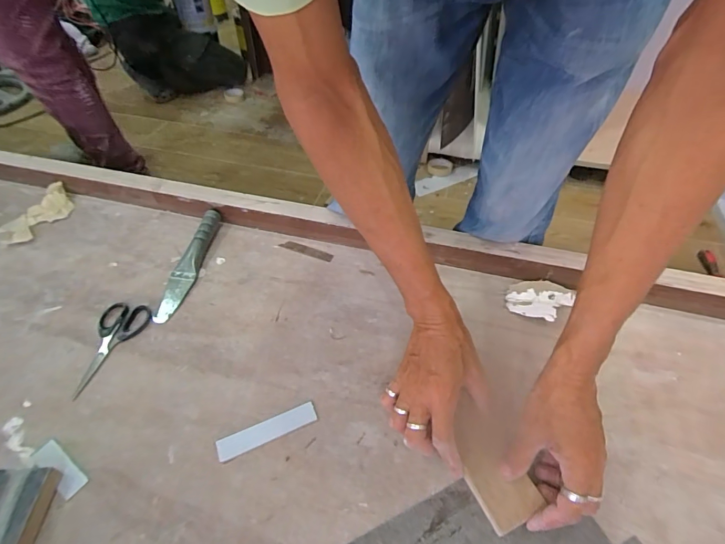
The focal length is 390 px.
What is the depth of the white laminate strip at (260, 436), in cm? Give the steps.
Endpoints: (217, 453), (316, 411)
Actual size ≈ 11.8 cm
Size in pixels = √((316 - 217)² + (453 - 411)²) = 108 px
Depth = focal length × actual size / size in pixels = 390 × 11.8 / 108 = 42.6 cm
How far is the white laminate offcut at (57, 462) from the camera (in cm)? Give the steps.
Endpoints: (40, 447), (79, 490)
Actual size ≈ 6.0 cm
Size in pixels = √((79 - 40)² + (490 - 447)²) = 58 px
Depth = focal length × actual size / size in pixels = 390 × 6.0 / 58 = 40.3 cm
